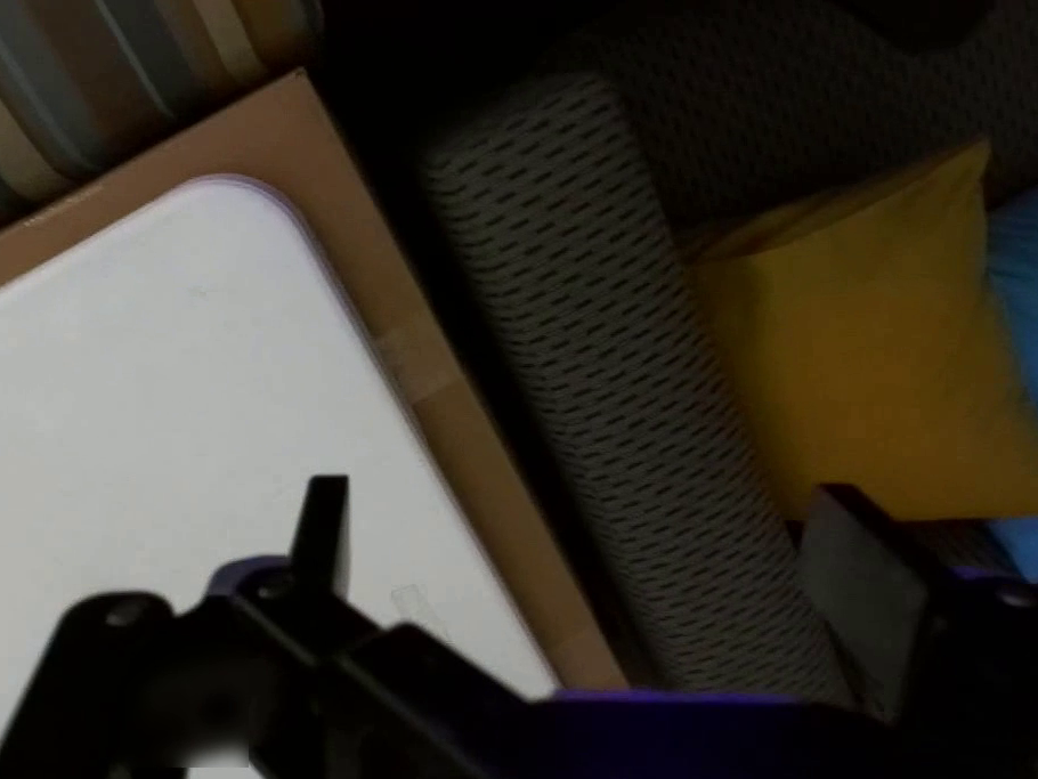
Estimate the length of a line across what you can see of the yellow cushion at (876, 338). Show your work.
True span ≈ 25.9 cm
Edge pixels: (836, 191), (925, 519)
Span in pixels = √((925 − 836)² + (519 − 191)²) = 340 px
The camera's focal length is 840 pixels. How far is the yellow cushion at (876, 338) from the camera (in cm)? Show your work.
Distance from the camera = focal length × true span ÷ span in pixels = 840 × 25.9 ÷ 340 = 64.0 cm
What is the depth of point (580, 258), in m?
0.52
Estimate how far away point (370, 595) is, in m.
0.52
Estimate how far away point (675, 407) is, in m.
0.56
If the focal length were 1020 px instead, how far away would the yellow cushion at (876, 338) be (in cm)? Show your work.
Distance from the camera = focal length × true span ÷ span in pixels = 1020 × 25.9 ÷ 340 = 77.7 cm
